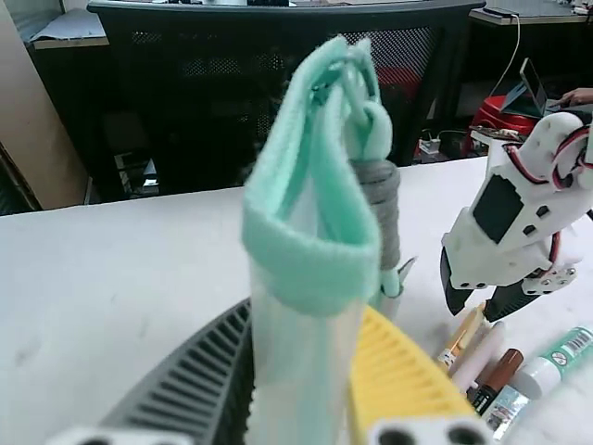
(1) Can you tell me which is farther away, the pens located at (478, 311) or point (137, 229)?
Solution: point (137, 229)
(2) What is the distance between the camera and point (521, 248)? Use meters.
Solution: 0.24 m
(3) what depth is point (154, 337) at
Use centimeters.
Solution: 33 cm
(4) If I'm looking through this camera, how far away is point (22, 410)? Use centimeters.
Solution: 28 cm
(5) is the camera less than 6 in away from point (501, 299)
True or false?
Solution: false
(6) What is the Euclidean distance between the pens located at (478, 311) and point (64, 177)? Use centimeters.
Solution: 127 cm
